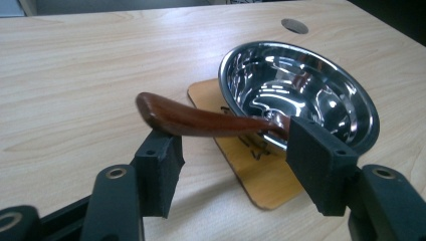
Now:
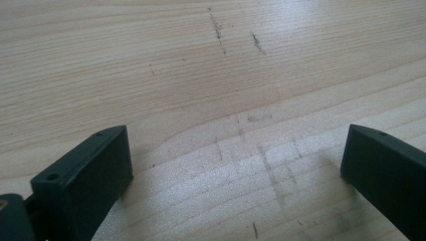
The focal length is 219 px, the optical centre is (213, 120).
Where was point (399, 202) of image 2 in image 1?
on the gripper
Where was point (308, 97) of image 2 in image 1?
out of view
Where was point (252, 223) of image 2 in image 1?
out of view
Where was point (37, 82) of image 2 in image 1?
out of view
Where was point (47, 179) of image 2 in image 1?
on the gripper
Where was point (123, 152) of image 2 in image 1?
on the gripper
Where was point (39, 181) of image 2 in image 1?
on the gripper
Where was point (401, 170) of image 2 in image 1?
on the gripper
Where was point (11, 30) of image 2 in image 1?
out of view
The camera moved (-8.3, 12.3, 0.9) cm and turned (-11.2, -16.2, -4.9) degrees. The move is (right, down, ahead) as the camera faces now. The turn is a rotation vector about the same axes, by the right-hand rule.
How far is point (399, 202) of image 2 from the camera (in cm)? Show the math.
Match in image 1: it moves with the camera, so can't triangulate
Estimated depth: about 6.4 cm
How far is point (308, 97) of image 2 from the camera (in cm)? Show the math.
Match in image 1: out of view, so can't triangulate
Estimated depth: about 11.4 cm
